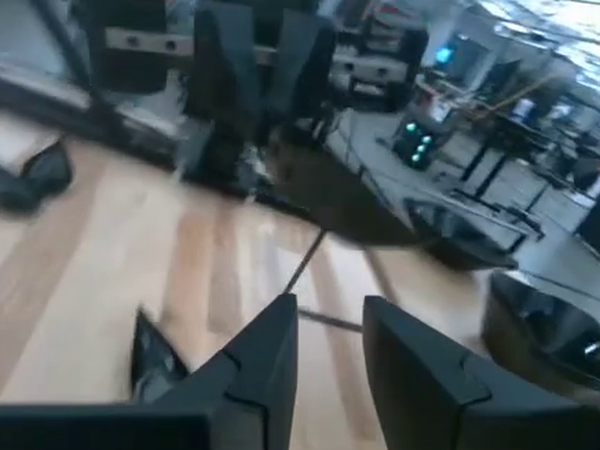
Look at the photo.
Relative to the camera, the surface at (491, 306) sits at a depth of 29.3 cm.
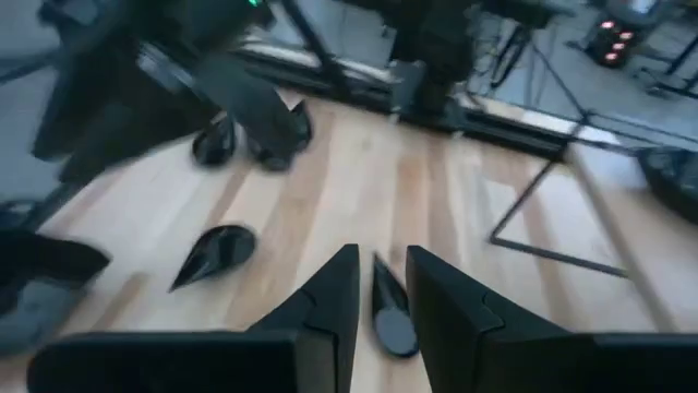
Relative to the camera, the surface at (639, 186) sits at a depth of 28.9 cm.
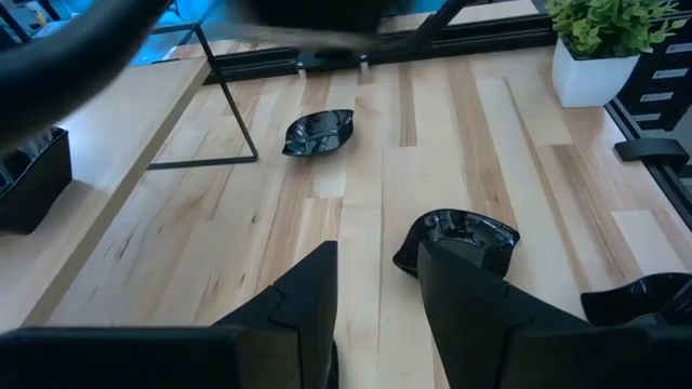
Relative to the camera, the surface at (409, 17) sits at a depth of 68.0 cm.
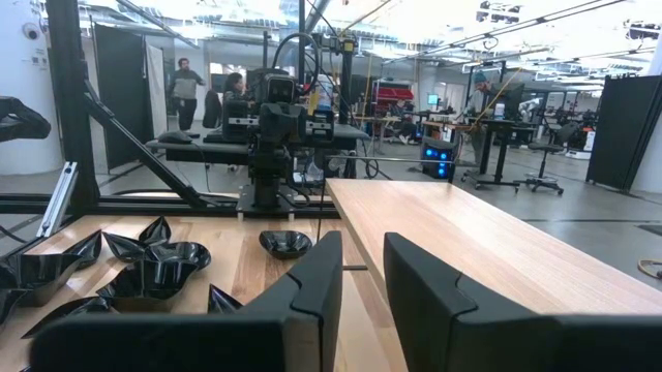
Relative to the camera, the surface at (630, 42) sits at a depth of 467.6 cm.
